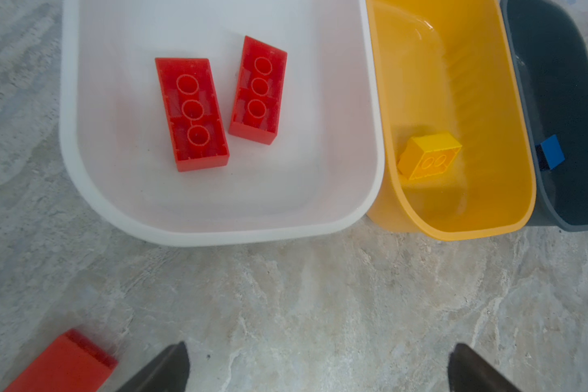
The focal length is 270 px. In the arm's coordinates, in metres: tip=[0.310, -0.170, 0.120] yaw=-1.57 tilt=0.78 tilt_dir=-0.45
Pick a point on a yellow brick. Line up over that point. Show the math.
Yellow brick: pixel (431, 152)
Where the gripper would land: (252, 314)
Gap right in the picture ≈ 0.142 m
Gap up in the picture ≈ 0.122 m
Picture right, in the arm's axes = (cos(yaw), sin(yaw)) = (cos(-1.57), sin(-1.57)) = (0.001, -1.000)
Picture up, in the arm's axes = (-sin(yaw), cos(yaw)) = (1.000, 0.001)
Move = gap right × picture right + gap up × picture up = 0.142 × (0.001, -1.000) + 0.122 × (1.000, 0.001) = (0.122, -0.142) m
New position = tip + move = (0.310, -0.170) + (0.122, -0.142) = (0.432, -0.312) m
Distance to move = √(0.122² + (-0.142)²) = 0.187 m
Lined up already (within 0.02 m)? 0.187 ≥ 0.02, so no
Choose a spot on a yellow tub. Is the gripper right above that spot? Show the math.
Yellow tub: pixel (444, 68)
Where the gripper would land: (252, 314)
Gap right in the picture ≈ 0.200 m
Gap up in the picture ≈ 0.236 m
Picture right, in the arm's axes = (cos(yaw), sin(yaw)) = (cos(-1.57), sin(-1.57)) = (0.001, -1.000)
Picture up, in the arm's axes = (-sin(yaw), cos(yaw)) = (1.000, 0.001)
Move = gap right × picture right + gap up × picture up = 0.200 × (0.001, -1.000) + 0.236 × (1.000, 0.001) = (0.236, -0.200) m
New position = tip + move = (0.310, -0.170) + (0.236, -0.200) = (0.546, -0.370) m
Distance to move = √(0.236² + (-0.200)²) = 0.309 m
Lined up (within 0.02 m)? 0.309 ≥ 0.02, so no
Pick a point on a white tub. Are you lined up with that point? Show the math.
White tub: pixel (149, 5)
Where the gripper would land: (252, 314)
Gap right in the picture ≈ -0.085 m
Gap up in the picture ≈ 0.199 m
Picture right, in the arm's axes = (cos(yaw), sin(yaw)) = (cos(-1.57), sin(-1.57)) = (0.001, -1.000)
Picture up, in the arm's axes = (-sin(yaw), cos(yaw)) = (1.000, 0.001)
Move = gap right × picture right + gap up × picture up = -0.085 × (0.001, -1.000) + 0.199 × (1.000, 0.001) = (0.199, 0.085) m
New position = tip + move = (0.310, -0.170) + (0.199, 0.085) = (0.509, -0.085) m
Distance to move = √(0.199² + 0.085²) = 0.216 m
Lined up (within 0.02 m)? 0.216 ≥ 0.02, so no
